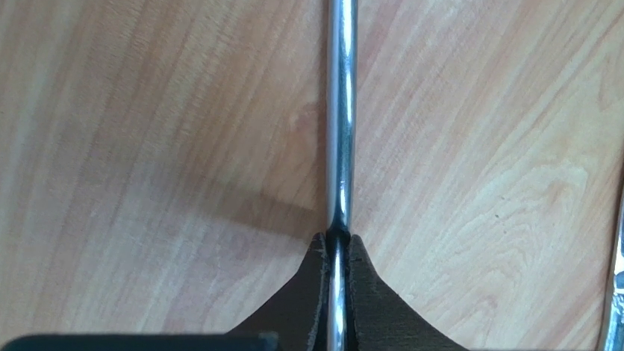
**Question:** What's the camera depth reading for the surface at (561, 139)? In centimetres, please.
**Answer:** The surface at (561, 139) sits about 15.1 cm away.

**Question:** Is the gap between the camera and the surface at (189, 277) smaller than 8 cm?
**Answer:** nope

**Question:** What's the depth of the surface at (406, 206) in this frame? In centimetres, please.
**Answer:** It's 15.3 cm away.

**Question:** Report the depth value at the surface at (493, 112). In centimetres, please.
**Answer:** Its depth is about 14.3 cm.

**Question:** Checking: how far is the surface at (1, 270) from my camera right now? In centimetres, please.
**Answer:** About 13.9 cm from the camera.

